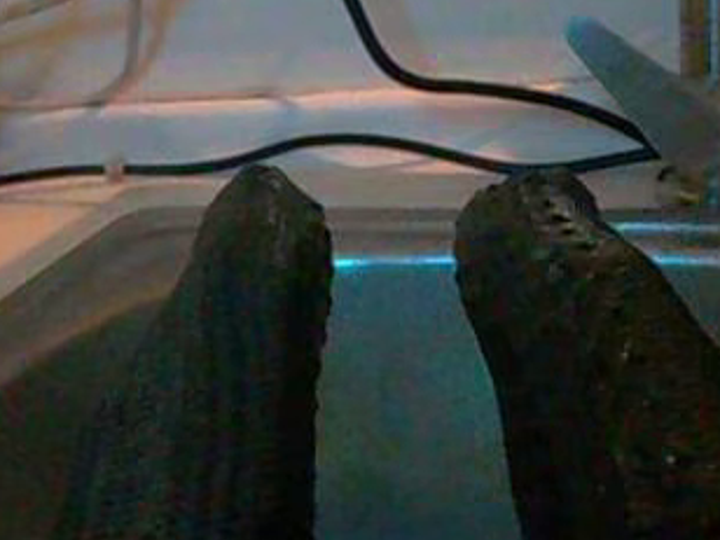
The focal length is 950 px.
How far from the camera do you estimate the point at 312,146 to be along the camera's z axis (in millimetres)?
457

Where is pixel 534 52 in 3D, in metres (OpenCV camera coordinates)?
(0.080, -0.100, 0.424)

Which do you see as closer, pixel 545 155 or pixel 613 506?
pixel 613 506

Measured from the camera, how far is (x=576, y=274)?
0.259 feet

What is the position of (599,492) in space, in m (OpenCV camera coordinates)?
(0.016, 0.015, 0.066)

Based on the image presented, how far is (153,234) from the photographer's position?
0.414 meters

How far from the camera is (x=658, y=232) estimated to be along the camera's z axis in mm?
355

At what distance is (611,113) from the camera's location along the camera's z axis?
0.394 metres

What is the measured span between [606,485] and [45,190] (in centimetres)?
46.3

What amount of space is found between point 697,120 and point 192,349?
0.295 metres

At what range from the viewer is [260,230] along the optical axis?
0.087 metres

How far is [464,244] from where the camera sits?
0.098 meters

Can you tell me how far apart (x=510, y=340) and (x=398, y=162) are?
1.200 ft

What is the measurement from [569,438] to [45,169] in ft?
1.573

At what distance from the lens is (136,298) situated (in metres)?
0.371

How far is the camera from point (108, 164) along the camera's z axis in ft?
1.609

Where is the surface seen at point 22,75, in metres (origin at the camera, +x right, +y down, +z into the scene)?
(-0.196, -0.112, 0.524)

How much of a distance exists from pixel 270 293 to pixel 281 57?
40.3 centimetres

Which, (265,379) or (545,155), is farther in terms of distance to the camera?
(545,155)
